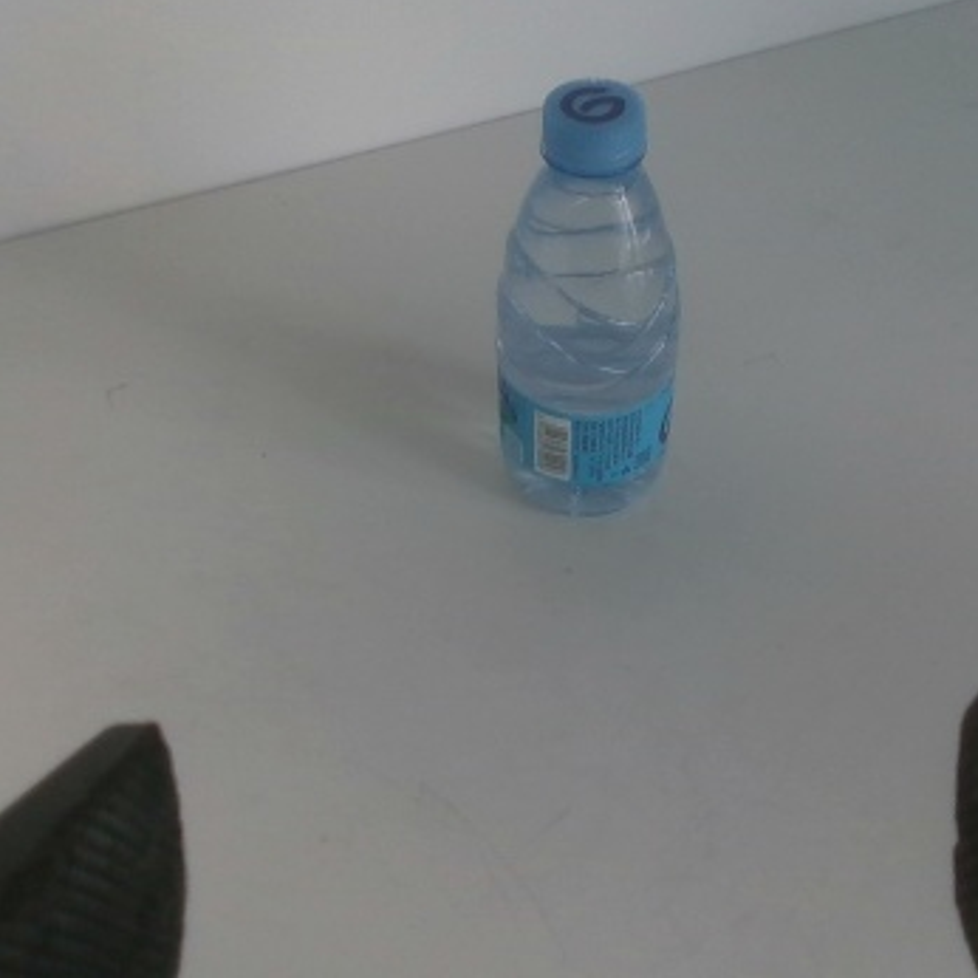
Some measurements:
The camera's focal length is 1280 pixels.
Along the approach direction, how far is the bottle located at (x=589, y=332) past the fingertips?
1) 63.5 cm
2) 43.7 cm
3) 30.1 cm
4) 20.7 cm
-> 3
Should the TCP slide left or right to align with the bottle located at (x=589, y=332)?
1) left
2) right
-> 2
